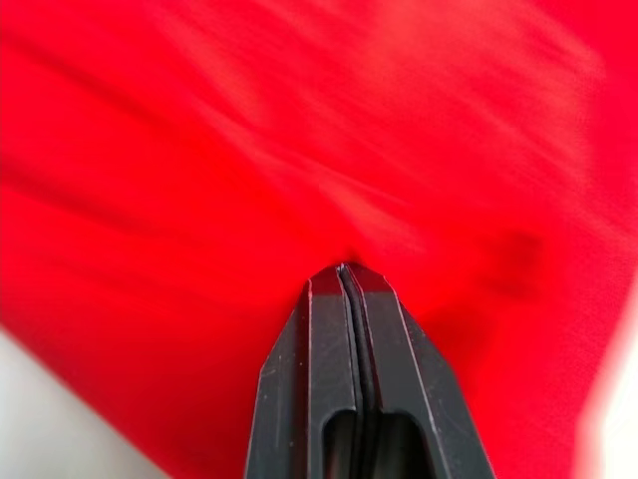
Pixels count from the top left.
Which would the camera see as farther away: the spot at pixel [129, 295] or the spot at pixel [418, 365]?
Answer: the spot at pixel [129, 295]
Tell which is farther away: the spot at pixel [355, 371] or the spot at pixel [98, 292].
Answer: the spot at pixel [98, 292]
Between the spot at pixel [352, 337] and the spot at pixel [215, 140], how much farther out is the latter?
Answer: 27 mm
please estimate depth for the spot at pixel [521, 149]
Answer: 106 mm
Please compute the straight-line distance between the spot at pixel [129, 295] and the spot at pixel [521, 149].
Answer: 107 mm
